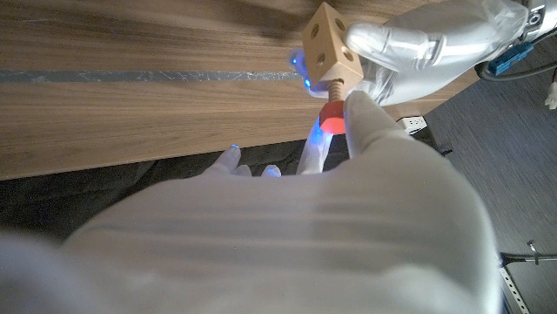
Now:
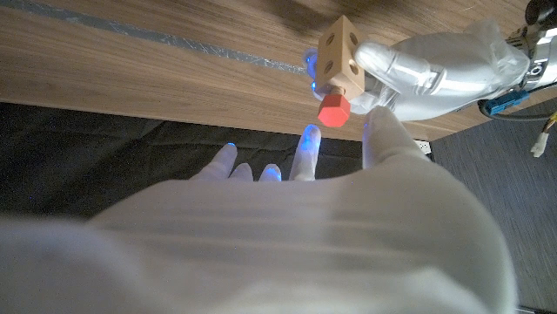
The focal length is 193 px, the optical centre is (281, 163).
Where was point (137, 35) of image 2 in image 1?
[111, 79]
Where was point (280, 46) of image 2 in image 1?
[260, 56]
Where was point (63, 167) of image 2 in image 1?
[58, 236]
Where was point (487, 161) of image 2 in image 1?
[481, 121]
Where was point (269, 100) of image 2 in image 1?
[259, 113]
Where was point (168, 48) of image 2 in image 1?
[145, 85]
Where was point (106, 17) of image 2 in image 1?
[74, 68]
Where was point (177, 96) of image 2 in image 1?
[164, 132]
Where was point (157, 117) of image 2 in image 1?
[147, 158]
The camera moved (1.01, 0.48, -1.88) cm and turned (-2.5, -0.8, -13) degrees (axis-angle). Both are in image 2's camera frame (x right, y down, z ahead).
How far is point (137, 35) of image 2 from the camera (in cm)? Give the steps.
Match in image 1: (111, 79)
Lens distortion: small, but non-square pixels can throw off triangulation
Estimated depth ≈ 27.4 cm
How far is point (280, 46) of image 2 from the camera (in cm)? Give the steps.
Match in image 1: (260, 56)
Lens distortion: small, but non-square pixels can throw off triangulation
Estimated depth ≈ 31.3 cm
